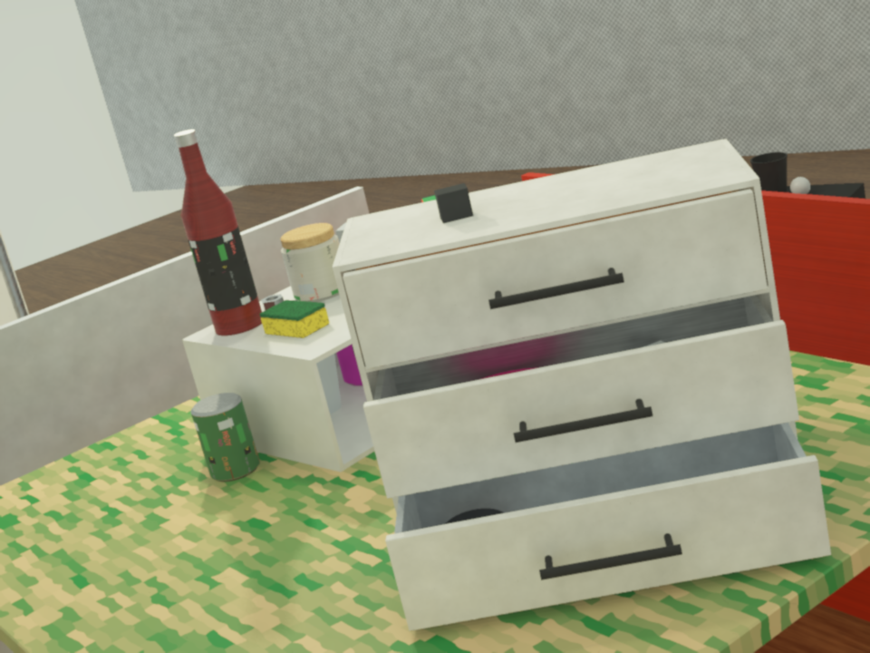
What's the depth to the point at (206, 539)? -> 179 cm
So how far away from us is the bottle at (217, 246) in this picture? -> 197 cm
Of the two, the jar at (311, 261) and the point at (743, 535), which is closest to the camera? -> The point at (743, 535)
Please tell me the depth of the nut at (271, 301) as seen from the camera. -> 208 cm
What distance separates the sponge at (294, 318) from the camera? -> 192 cm
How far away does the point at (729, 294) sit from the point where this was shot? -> 148 cm
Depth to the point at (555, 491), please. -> 162 cm
